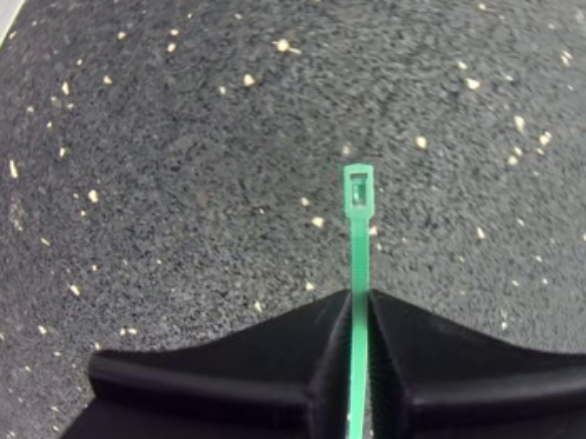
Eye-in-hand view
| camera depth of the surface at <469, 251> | 17.2 cm |
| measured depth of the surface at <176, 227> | 17.3 cm |
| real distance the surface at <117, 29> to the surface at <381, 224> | 16.1 cm |
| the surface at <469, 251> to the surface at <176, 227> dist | 14.2 cm |
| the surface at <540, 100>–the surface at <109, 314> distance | 25.1 cm |
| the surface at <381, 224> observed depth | 17.0 cm |
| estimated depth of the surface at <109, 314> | 18.2 cm |
